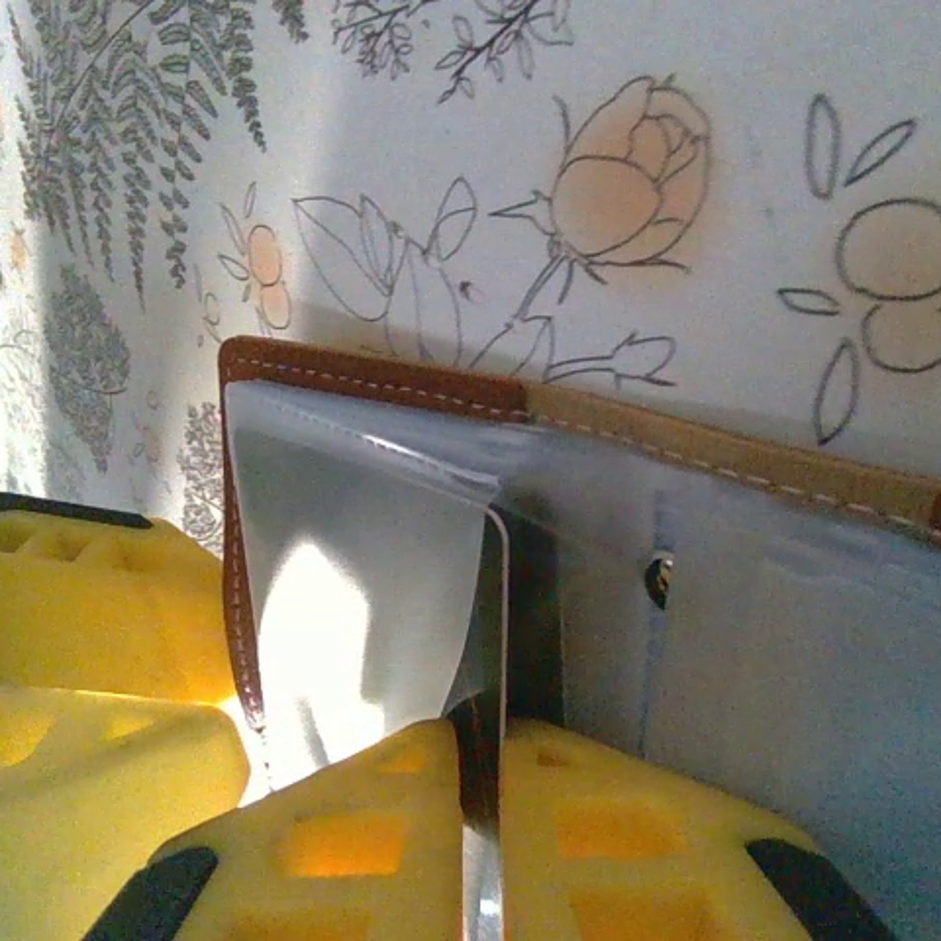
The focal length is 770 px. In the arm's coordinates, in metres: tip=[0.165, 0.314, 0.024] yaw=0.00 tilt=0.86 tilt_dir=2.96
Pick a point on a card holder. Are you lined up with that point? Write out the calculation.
Card holder: pixel (841, 642)
Spot straight below the gripper: (551, 718)
Offset right in the image ≈ 0.037 m
Offset up in the image ≈ 0.028 m
Image right, in the arm's axes = (cos(yaw), sin(yaw)) = (cos(0.00), sin(0.00)) = (1.000, 0.000)
Image up, in the arm's axes = (-sin(yaw), cos(yaw)) = (0.000, 1.000)
Move = offset right × image right + offset up × image up = 0.037 × (1.000, 0.000) + 0.028 × (0.000, 1.000) = (0.037, 0.028) m
Goal = tip + move = (0.165, 0.314) + (0.037, 0.028) = (0.202, 0.342) m
Distance to move = √(0.037² + 0.028²) = 0.046 m
Lined up (within 0.02 m)? 0.046 ≥ 0.02, so no
